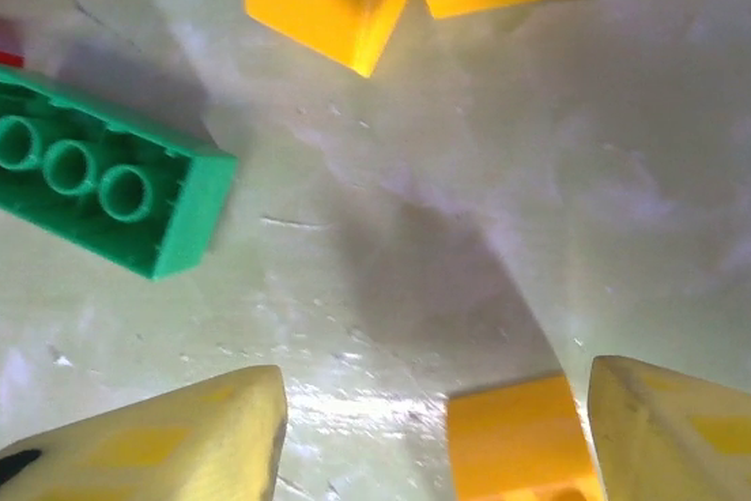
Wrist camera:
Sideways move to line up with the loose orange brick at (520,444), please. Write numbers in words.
Right two centimetres.
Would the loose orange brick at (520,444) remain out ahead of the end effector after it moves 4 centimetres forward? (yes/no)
No.
